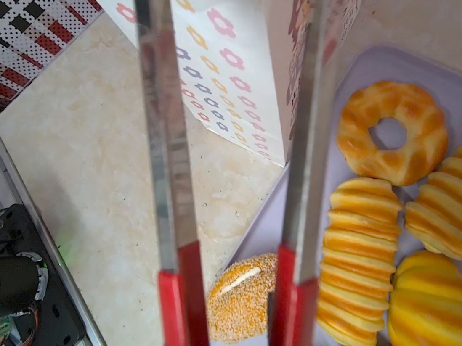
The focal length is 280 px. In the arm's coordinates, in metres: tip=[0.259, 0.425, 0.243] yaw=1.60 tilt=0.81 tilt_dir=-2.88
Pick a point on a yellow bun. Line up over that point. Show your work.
Yellow bun: pixel (237, 297)
Going straight down, the gripper lands at: (281, 275)
Error right in the picture ≈ -0.037 m
Error up in the picture ≈ -0.015 m
Picture right, in the arm's axes = (cos(yaw), sin(yaw)) = (cos(1.60), sin(1.60)) = (-0.029, 1.000)
Picture up, in the arm's axes = (-sin(yaw), cos(yaw)) = (-1.000, -0.029)
Move = error right × picture right + error up × picture up = -0.037 × (-0.029, 1.000) + (-0.015) × (-1.000, -0.029) = (0.016, -0.037) m
New position = tip + move = (0.259, 0.425) + (0.016, -0.037) = (0.275, 0.388) m
Distance to move = √(0.016² + (-0.037)²) = 0.040 m
Lined up to begin with (within 0.02 m)? 0.040 ≥ 0.02, so no
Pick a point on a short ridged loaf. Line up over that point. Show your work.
Short ridged loaf: pixel (360, 239)
Going straight down, the gripper lands at: (281, 275)
Error right in the picture ≈ 0.076 m
Error up in the picture ≈ 0.032 m
Picture right, in the arm's axes = (cos(yaw), sin(yaw)) = (cos(1.60), sin(1.60)) = (-0.029, 1.000)
Picture up, in the arm's axes = (-sin(yaw), cos(yaw)) = (-1.000, -0.029)
Move = error right × picture right + error up × picture up = 0.076 × (-0.029, 1.000) + 0.032 × (-1.000, -0.029) = (-0.034, 0.075) m
New position = tip + move = (0.259, 0.425) + (-0.034, 0.075) = (0.225, 0.500) m
Distance to move = √((-0.034)² + 0.075²) = 0.082 m
Lined up to begin with (within 0.02 m)? 0.082 ≥ 0.02, so no
